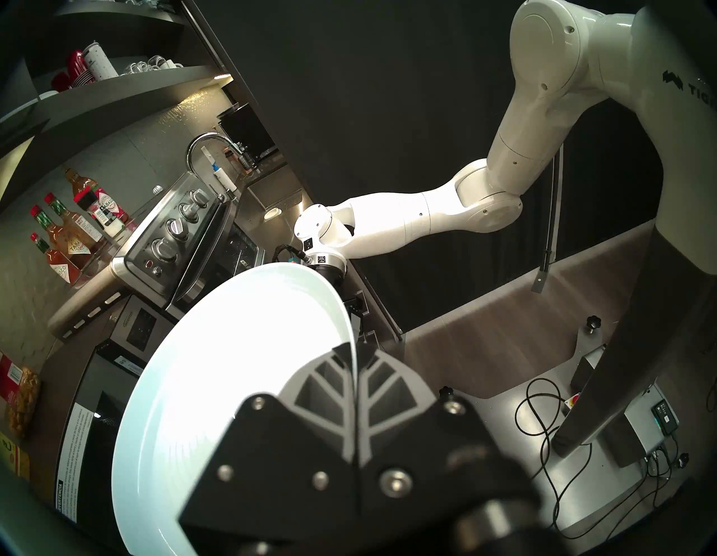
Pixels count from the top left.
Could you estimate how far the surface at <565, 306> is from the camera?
The camera is 1.225 meters from the surface at <565, 306>.
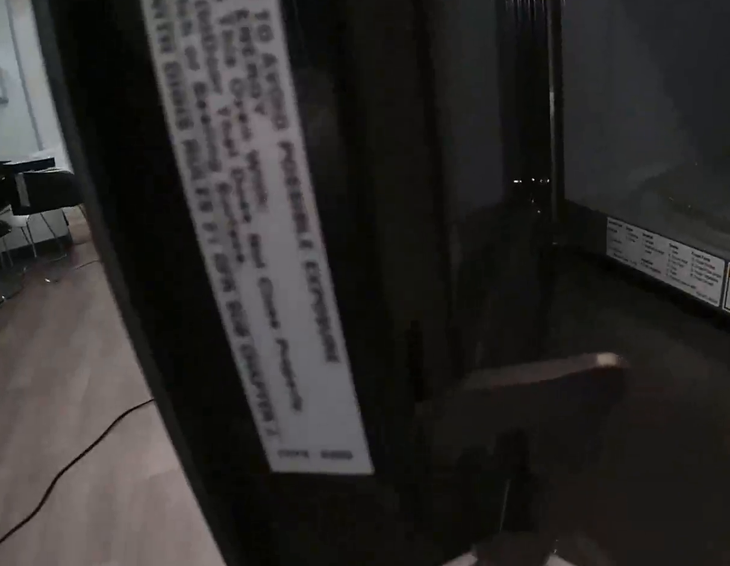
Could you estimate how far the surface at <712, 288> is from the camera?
The camera is 0.302 meters from the surface at <712, 288>.
